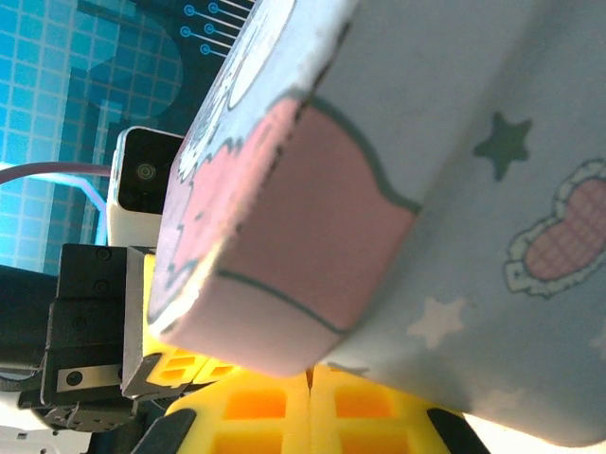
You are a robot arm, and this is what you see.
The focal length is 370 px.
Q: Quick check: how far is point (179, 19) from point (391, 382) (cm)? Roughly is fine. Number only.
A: 76
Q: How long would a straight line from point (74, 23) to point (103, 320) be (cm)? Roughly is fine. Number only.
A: 66
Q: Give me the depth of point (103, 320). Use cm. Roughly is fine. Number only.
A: 16
